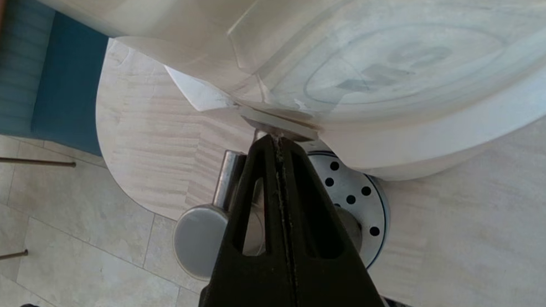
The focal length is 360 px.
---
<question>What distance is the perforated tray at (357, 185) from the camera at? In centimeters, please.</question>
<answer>31.3</answer>
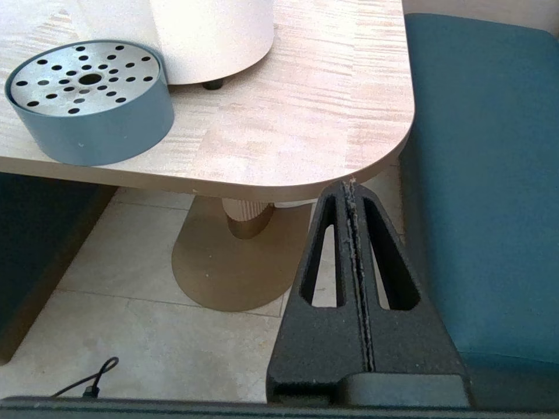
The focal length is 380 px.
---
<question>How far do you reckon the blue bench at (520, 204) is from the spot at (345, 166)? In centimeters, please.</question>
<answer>57.0</answer>
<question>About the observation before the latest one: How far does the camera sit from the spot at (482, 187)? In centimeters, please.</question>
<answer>32.3</answer>
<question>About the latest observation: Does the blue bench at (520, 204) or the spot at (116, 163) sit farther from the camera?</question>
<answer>blue bench at (520, 204)</answer>
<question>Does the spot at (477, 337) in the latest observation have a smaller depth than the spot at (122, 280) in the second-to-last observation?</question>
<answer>Yes</answer>
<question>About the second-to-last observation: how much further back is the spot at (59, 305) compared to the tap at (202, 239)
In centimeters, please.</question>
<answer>140.0</answer>
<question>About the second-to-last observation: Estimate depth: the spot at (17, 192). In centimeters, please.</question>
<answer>169.2</answer>
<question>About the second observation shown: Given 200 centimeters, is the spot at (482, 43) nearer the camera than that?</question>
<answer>Yes</answer>
